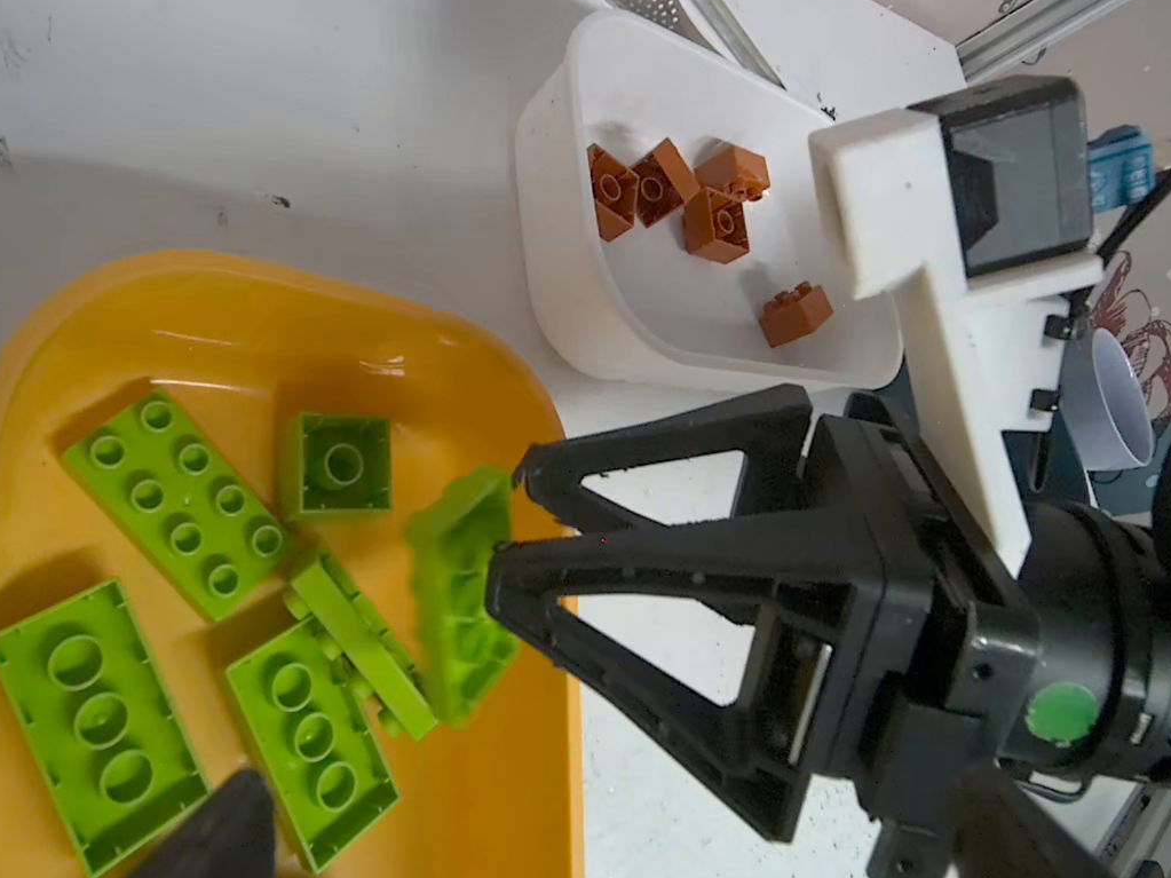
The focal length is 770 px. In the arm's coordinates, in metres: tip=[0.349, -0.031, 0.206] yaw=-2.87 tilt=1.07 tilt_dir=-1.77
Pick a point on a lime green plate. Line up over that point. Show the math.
Lime green plate: pixel (463, 606)
Where the gripper would land: (191, 771)
Error right in the image ~ 0.047 m
Error up in the image ~ 0.040 m
Image right, in the arm's axes = (cos(yaw), sin(yaw)) = (cos(-2.87), sin(-2.87)) = (-0.963, -0.268)
Image up, in the arm's axes = (-sin(yaw), cos(yaw)) = (0.268, -0.963)
Move = error right * image right + error up * image up = 0.047 * (-0.963, -0.268) + 0.040 * (0.268, -0.963) = (-0.035, -0.051) m
New position = tip + move = (0.349, -0.031) + (-0.035, -0.051) = (0.314, -0.082) m
Length of the move = sqrt((-0.035)**2 + (-0.051)**2) = 0.062 m
Lined up already (within 0.02 m)? 0.062 >= 0.02, so no
